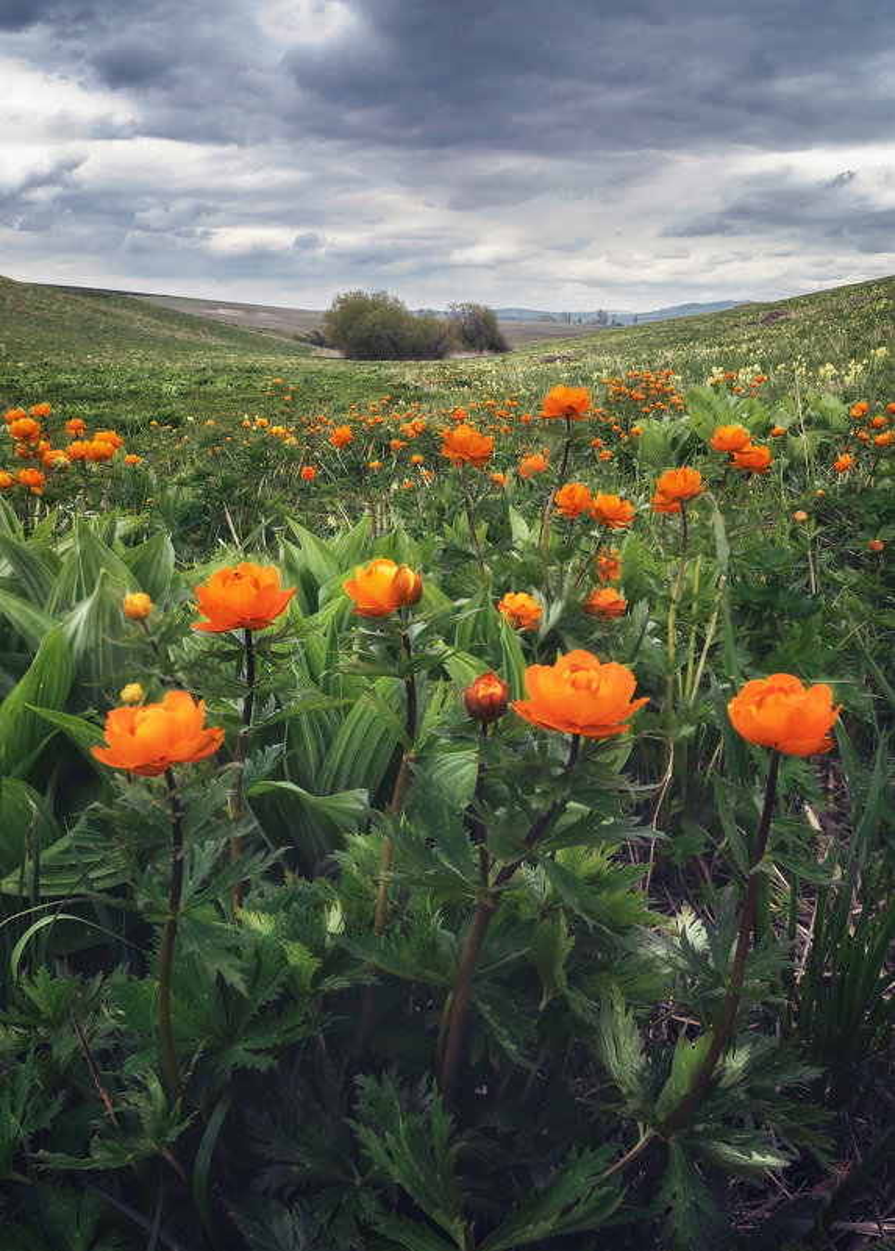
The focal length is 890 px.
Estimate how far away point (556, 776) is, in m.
0.367
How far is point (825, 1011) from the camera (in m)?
0.496
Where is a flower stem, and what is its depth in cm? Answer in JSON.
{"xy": [389, 845], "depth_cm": 49.0}
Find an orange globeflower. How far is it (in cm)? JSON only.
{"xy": [158, 736], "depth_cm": 33.2}
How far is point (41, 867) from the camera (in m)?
0.600
